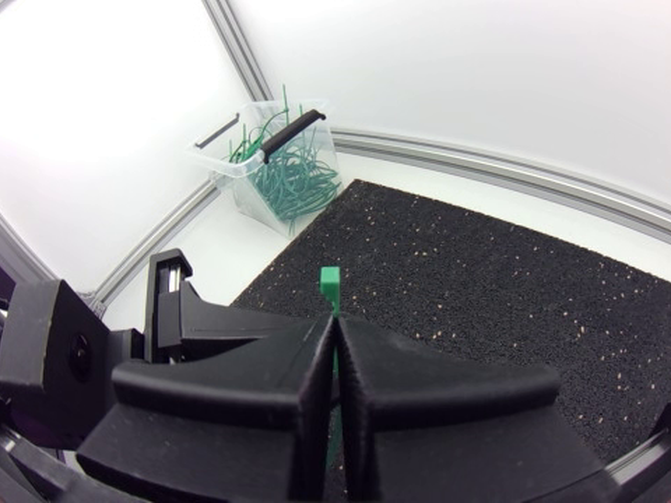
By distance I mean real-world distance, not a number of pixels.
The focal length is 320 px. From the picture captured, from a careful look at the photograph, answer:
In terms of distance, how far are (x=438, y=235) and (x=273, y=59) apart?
0.576 meters

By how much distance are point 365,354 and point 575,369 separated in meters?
0.309

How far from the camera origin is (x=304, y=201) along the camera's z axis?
20.38 inches

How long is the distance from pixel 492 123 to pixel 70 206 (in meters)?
0.858

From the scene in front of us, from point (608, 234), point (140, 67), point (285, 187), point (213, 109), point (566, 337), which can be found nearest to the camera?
point (566, 337)

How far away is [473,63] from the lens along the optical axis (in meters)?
0.371

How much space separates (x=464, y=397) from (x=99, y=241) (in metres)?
0.808

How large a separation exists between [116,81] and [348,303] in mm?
670

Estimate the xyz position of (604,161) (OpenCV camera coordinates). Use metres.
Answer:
(0.387, -0.124, 0.320)

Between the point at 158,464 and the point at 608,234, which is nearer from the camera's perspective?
the point at 158,464

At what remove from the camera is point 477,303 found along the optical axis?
1.093 feet

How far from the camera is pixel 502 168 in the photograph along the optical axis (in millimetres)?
429

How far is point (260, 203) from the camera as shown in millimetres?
481

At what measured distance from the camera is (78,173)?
0.519 m

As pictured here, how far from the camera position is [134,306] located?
0.576m

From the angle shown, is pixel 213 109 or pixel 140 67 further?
pixel 213 109

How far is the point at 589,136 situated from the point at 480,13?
0.227m

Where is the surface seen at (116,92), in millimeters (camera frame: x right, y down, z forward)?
(-486, -342, 513)

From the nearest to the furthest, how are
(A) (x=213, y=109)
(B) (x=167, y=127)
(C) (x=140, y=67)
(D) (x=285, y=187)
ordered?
(D) (x=285, y=187)
(C) (x=140, y=67)
(B) (x=167, y=127)
(A) (x=213, y=109)

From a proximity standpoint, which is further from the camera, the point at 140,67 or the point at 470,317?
the point at 140,67

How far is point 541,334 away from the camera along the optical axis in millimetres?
278

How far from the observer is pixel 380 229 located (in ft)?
1.523

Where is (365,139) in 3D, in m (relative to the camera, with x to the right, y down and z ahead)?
(0.061, -0.228, 0.615)
